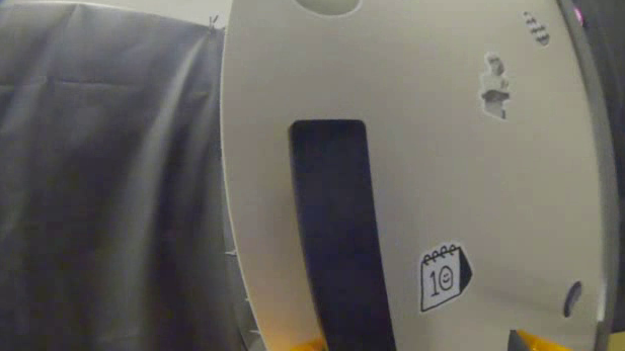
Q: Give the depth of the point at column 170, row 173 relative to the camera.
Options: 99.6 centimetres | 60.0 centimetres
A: 99.6 centimetres
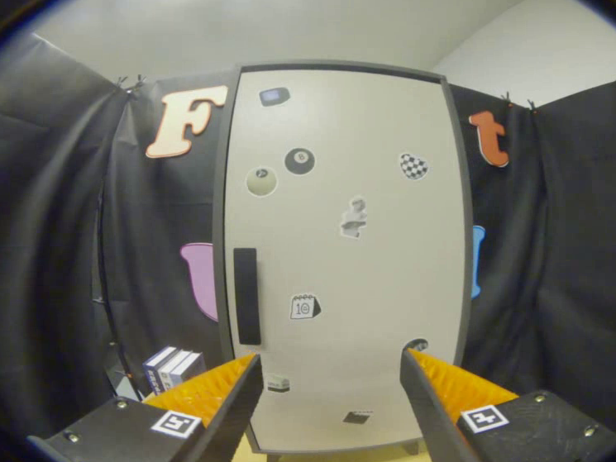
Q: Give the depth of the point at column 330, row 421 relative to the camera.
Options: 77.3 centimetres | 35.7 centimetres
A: 35.7 centimetres
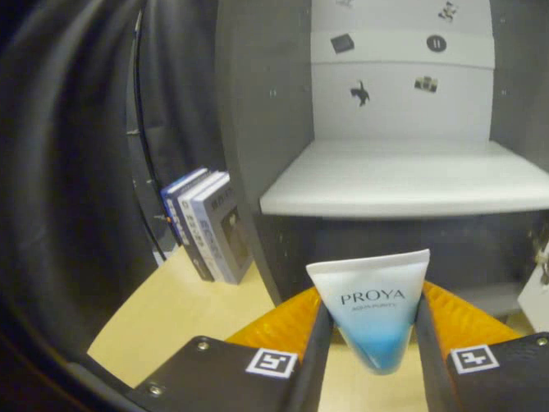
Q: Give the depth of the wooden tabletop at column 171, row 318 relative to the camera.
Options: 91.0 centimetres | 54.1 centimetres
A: 54.1 centimetres
